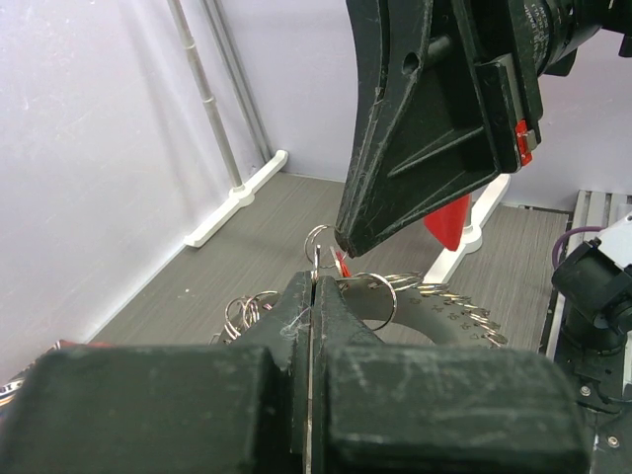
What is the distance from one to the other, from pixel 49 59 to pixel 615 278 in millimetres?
827

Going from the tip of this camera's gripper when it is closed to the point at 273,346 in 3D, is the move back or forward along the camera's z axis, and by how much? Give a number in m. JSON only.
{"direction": "back", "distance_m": 0.069}

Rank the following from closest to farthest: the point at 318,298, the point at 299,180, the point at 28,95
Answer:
the point at 318,298
the point at 28,95
the point at 299,180

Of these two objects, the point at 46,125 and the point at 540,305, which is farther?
the point at 46,125

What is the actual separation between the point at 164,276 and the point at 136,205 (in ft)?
0.509

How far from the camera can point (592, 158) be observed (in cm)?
64.8

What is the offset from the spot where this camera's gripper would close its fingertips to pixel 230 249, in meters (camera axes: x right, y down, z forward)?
(-0.178, 0.005, 0.665)

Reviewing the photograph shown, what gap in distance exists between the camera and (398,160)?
0.165 meters

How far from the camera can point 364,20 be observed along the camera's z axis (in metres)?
0.174

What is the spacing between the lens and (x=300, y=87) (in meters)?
0.858

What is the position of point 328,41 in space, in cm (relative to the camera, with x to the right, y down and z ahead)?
(2.4, -38.5, 75.1)

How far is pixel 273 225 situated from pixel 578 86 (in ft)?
1.950

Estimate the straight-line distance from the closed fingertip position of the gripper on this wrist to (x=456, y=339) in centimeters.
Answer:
6.4

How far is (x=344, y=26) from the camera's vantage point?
71.4cm

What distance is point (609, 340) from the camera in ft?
1.482

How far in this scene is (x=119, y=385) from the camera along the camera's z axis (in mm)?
33

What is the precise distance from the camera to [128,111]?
0.725 meters

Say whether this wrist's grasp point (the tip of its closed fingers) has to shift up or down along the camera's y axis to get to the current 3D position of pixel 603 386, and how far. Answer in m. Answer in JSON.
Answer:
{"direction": "down", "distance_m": 0.156}

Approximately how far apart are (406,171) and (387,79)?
0.040 meters

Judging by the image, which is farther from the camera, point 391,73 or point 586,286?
point 586,286

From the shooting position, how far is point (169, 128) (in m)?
0.803

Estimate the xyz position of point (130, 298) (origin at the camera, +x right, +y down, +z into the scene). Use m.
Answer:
(-0.374, 0.121, 0.777)

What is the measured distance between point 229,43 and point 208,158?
0.846 ft

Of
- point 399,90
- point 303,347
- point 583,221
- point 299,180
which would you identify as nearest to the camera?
point 303,347

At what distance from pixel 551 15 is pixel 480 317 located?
141mm

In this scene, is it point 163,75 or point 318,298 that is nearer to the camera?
point 318,298

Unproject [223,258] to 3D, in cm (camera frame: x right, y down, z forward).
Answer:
(-19.1, 4.0, 80.1)
